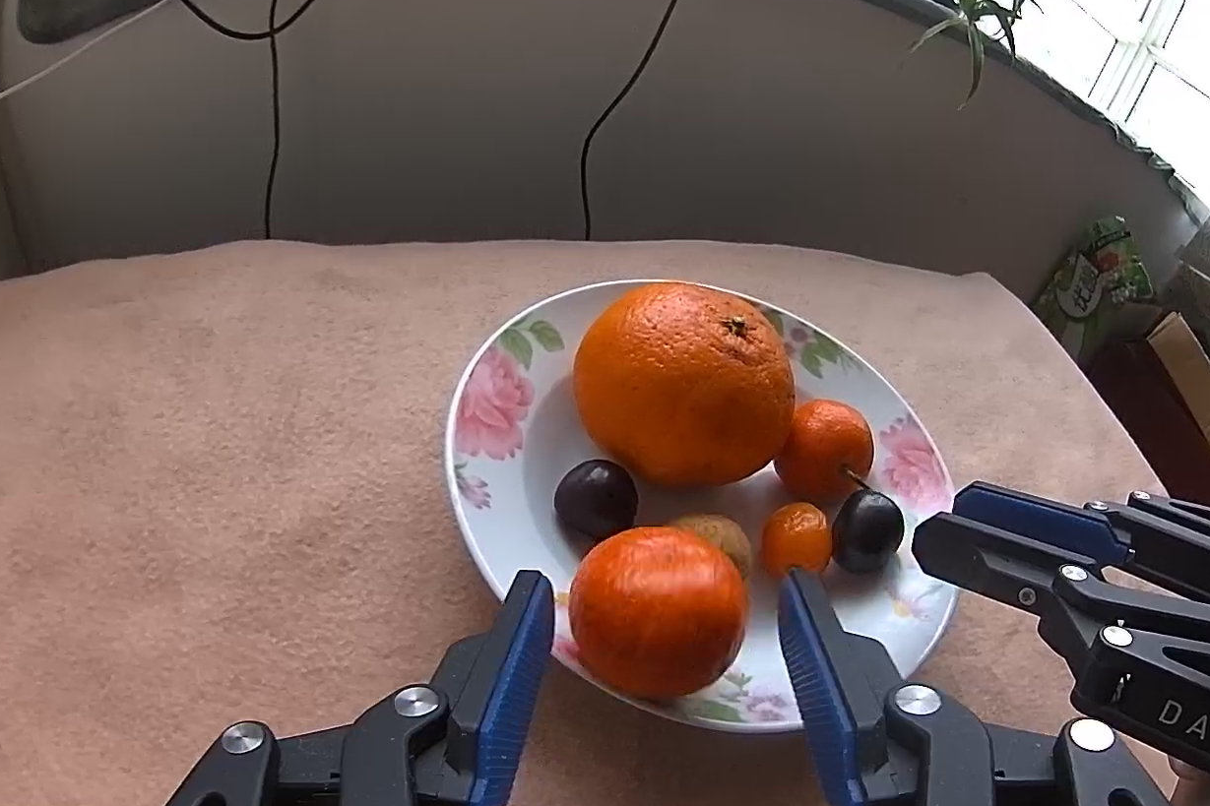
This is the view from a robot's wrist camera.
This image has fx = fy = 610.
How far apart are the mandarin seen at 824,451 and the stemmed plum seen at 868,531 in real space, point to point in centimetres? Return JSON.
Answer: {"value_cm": 3.3}
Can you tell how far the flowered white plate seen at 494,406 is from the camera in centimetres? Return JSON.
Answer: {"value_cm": 18.6}
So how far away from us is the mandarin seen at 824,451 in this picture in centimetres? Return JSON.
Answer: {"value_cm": 20.0}
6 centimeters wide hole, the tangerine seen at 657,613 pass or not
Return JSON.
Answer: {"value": true}
